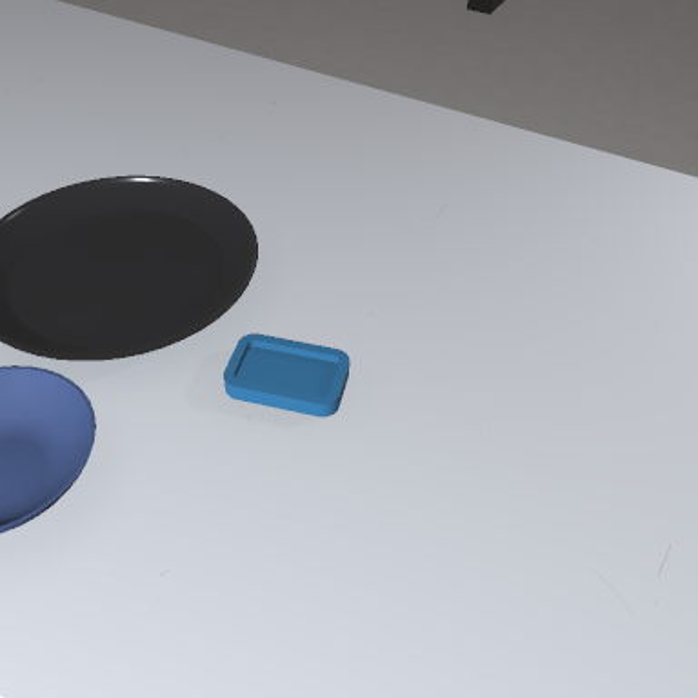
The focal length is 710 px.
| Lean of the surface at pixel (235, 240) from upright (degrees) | 64 |
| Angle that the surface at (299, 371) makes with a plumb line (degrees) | 90 |
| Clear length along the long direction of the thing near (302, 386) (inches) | 3.2 |
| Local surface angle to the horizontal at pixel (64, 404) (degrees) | 52 |
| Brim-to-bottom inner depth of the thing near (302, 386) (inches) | 0.3 |
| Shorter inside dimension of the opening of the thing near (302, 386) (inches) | 1.8 |
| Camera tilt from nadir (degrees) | 44 |
